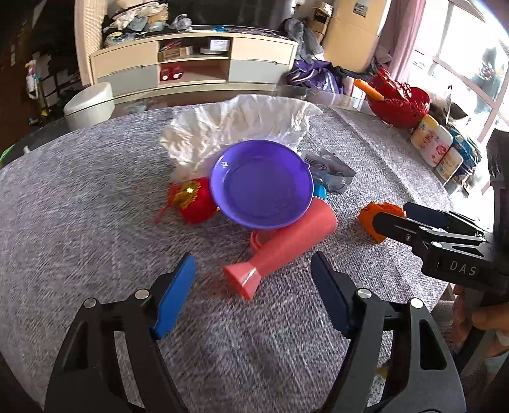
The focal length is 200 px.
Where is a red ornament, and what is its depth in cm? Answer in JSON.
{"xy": [194, 203], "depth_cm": 13.9}
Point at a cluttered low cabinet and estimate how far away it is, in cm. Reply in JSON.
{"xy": [191, 64], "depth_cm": 116.4}
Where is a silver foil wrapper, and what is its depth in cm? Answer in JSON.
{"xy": [331, 168], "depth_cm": 18.8}
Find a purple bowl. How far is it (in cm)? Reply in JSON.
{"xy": [261, 184], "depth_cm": 15.3}
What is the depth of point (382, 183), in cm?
23.6
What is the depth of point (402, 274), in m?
0.152
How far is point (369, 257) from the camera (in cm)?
16.1
